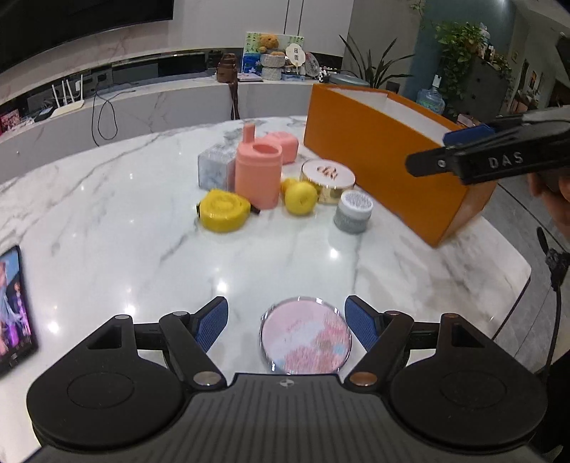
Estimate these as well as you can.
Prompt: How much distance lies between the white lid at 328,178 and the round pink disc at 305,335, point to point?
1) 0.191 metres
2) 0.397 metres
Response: 1

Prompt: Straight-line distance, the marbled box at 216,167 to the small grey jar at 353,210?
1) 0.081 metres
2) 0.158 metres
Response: 2

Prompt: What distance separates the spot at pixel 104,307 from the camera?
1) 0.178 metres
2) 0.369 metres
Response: 1

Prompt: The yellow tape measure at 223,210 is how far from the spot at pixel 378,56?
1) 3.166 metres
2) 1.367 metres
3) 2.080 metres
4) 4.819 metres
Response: 3

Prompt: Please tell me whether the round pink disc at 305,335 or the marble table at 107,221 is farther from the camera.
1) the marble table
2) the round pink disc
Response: 1

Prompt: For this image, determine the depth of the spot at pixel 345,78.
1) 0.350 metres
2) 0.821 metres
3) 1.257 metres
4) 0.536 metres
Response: 3

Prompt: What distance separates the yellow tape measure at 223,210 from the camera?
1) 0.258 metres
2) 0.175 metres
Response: 1

